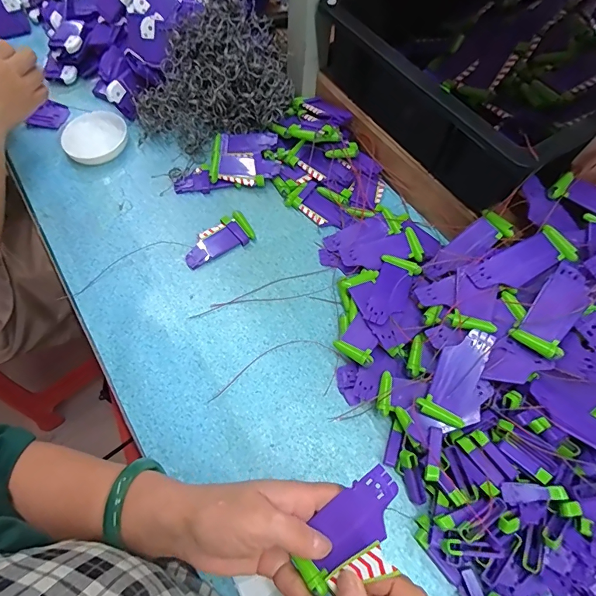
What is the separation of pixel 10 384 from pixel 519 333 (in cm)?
111.0

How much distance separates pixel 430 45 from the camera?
21.96 inches

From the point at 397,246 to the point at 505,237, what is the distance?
10.7 cm

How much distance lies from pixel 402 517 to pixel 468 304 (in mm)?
208

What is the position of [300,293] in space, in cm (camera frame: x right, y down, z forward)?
(0.1, -0.5, 46.9)

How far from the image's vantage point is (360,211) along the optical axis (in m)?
0.502

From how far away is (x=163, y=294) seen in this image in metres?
0.461

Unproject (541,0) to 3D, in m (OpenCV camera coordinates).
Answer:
(0.306, -0.377, 0.542)

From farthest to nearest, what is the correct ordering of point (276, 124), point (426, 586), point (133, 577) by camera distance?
point (276, 124), point (426, 586), point (133, 577)

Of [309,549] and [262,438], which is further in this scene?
[262,438]

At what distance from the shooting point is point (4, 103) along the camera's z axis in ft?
1.482

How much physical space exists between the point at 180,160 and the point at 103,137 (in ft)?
0.417

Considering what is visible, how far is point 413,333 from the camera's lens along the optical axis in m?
0.424

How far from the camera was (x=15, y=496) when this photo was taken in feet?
0.965

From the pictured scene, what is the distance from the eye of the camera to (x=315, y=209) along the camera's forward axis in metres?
0.513

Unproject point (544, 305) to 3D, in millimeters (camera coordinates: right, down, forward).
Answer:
(221, 8, 384)

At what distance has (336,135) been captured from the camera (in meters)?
0.524

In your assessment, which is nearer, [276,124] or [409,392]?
[409,392]

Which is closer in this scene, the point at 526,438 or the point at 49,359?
the point at 526,438

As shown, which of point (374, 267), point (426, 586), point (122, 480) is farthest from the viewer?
point (374, 267)

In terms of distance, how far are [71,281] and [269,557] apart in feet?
1.227

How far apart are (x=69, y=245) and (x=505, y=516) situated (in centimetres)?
54.3

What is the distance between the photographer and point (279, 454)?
15.45 inches
